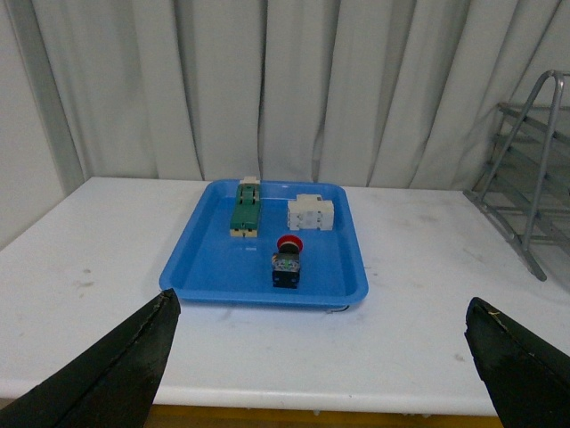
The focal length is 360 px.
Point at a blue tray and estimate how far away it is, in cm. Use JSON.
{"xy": [223, 267], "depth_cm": 51.7}
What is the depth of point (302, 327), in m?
0.43
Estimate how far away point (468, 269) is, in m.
0.53
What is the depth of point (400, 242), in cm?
58.4
